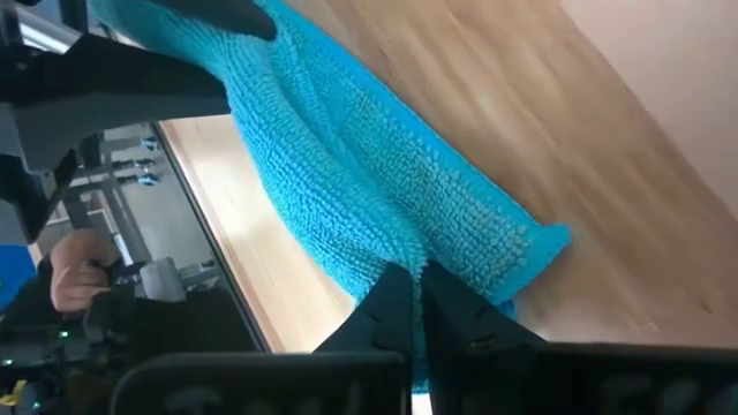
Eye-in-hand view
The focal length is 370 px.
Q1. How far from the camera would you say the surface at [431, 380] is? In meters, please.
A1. 0.084 m.

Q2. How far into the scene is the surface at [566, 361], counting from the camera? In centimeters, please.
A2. 3.6 cm.

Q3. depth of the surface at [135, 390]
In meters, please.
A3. 0.035 m.

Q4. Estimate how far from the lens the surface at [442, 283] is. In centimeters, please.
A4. 8.7 cm.

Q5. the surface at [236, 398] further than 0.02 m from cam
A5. Yep.

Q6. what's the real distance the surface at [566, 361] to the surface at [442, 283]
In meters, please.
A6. 0.051 m.

